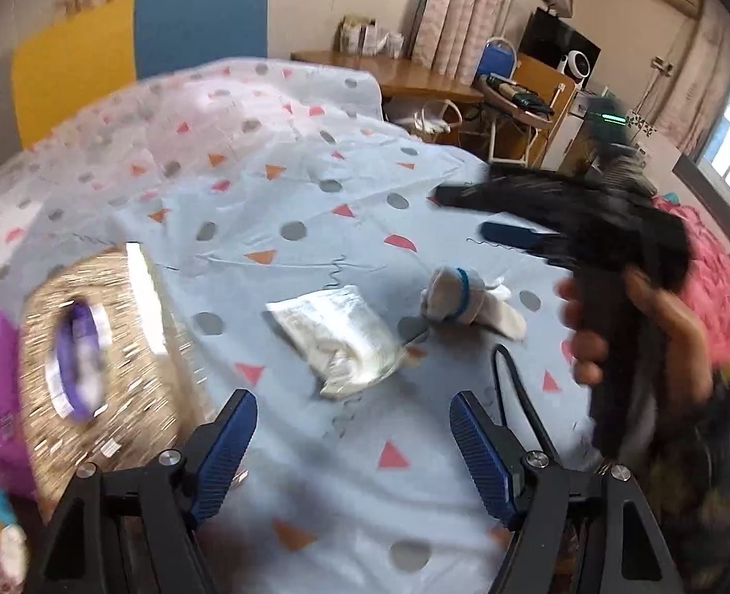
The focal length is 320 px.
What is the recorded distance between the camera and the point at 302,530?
173 mm

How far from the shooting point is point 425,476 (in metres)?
0.21

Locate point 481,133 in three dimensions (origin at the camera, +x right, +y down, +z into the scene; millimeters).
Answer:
(661, -924, 1523)

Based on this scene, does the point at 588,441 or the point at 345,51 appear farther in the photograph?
the point at 345,51

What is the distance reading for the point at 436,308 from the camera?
28.8cm

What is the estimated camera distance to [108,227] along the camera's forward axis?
29.0 centimetres

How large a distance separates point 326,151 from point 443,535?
505 mm

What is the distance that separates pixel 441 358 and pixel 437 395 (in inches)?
1.51

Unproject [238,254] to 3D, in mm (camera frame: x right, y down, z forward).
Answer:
(-132, -45, 312)

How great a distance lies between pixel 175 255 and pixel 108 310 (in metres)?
0.17

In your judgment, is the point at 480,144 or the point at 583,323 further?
the point at 480,144

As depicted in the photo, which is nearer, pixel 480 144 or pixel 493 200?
pixel 493 200

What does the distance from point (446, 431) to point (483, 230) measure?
17.1 centimetres

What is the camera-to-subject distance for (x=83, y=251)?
0.881 ft

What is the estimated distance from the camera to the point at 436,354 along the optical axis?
0.933 feet

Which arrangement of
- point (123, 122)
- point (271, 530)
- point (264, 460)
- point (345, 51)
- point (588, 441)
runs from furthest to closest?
point (345, 51)
point (123, 122)
point (588, 441)
point (264, 460)
point (271, 530)

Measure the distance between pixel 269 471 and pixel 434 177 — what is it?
0.46m

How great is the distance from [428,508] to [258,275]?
261 millimetres

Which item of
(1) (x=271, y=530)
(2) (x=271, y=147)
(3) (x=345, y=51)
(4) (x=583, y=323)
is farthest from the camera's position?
(3) (x=345, y=51)

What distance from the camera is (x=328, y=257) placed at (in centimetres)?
33.4

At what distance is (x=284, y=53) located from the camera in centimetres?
92.9

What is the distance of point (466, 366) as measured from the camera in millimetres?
282

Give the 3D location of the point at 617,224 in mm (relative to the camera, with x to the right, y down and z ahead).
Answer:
(120, -35, 111)
